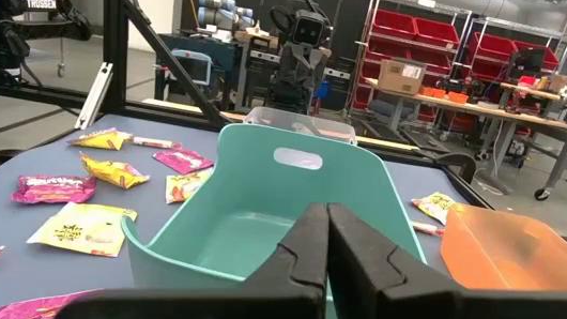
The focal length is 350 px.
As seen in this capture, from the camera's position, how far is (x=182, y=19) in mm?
4500

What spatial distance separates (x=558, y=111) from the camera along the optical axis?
335.9cm

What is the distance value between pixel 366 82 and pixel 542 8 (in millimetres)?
2794

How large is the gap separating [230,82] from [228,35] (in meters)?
0.369

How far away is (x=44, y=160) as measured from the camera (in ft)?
1.623

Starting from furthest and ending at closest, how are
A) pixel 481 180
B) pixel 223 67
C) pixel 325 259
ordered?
pixel 481 180 > pixel 223 67 > pixel 325 259

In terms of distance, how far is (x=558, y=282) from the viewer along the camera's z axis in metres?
0.385

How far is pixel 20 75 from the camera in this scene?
2.495 ft

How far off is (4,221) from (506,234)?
22.91 inches

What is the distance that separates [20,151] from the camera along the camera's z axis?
50.5cm

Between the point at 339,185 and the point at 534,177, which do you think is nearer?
the point at 339,185

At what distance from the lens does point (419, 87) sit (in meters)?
2.836

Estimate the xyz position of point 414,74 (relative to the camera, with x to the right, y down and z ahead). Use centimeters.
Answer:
(108.0, -70.1, 281.2)

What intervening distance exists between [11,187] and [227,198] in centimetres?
25.6

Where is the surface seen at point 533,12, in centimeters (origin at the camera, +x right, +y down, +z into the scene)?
(335.8, -197.8, 449.4)

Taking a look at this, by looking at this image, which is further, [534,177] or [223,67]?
[534,177]

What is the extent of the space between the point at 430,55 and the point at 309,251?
14.300 ft

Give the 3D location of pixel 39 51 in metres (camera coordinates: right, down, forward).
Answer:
(-2.729, -1.200, 3.922)

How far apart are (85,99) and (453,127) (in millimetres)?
4197

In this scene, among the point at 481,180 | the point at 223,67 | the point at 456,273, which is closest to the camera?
the point at 456,273

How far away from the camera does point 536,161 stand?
13.162ft

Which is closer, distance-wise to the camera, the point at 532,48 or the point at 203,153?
the point at 203,153

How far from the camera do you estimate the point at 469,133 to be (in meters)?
4.131
